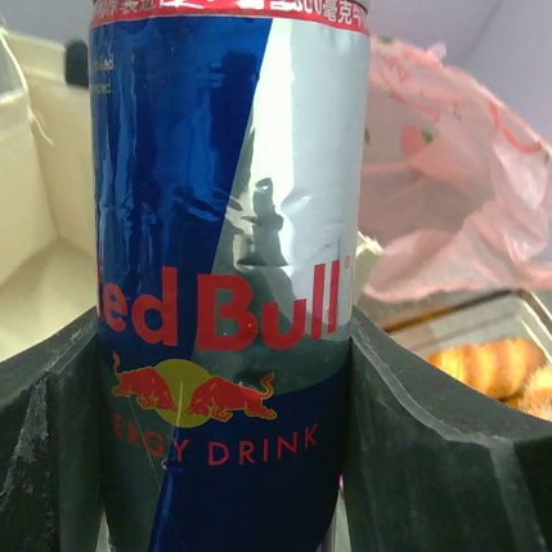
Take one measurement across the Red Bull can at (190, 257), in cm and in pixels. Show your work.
True span ≈ 4.7 cm
Opposite edges: (98, 257), (353, 257)
Span in the image = 353 − 98 = 255 px
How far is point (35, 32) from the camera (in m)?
0.589
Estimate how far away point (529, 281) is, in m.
0.552
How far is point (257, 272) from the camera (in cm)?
9.2
